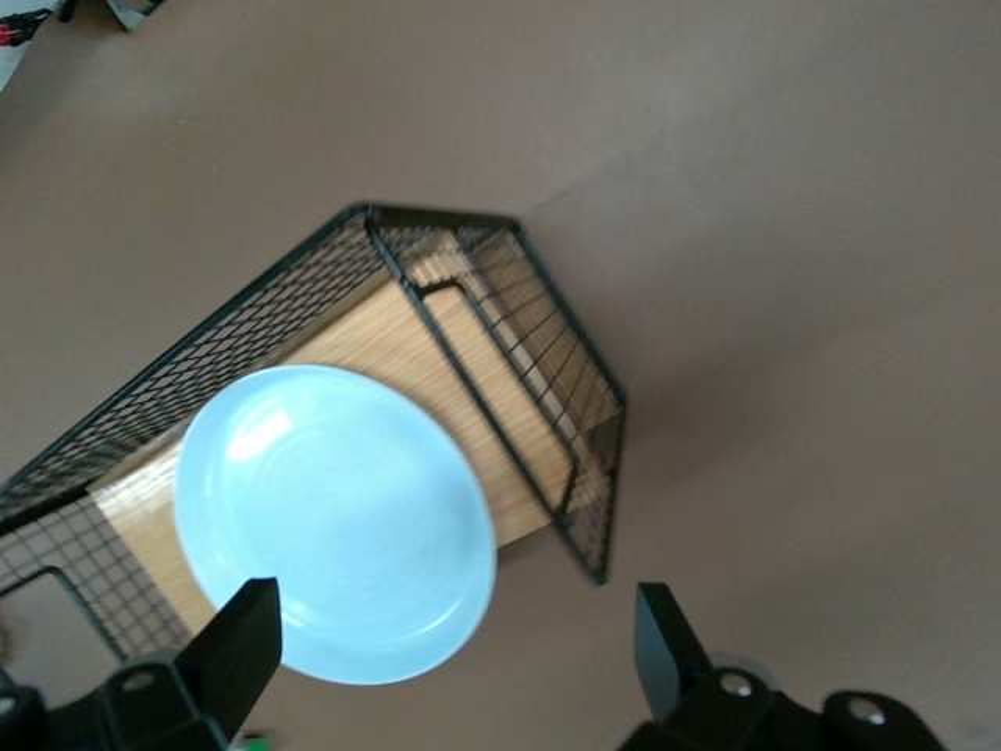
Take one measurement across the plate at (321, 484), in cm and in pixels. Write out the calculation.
Physical span ≈ 17.6 cm
Edges: (200, 410), (471, 635)
Span in pixels = √((471 − 200)² + (635 − 410)²) = 352 px
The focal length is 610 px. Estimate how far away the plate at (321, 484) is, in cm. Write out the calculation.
Depth = focal length × physical span ÷ span in pixels = 610 × 17.6 ÷ 352 = 30.5 cm
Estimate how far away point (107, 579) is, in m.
0.60
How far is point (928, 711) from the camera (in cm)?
45.2
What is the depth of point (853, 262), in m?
0.39
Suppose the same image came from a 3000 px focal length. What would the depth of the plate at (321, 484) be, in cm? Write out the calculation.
Depth = focal length × physical span ÷ span in pixels = 3000 × 17.6 ÷ 352 = 150.0 cm
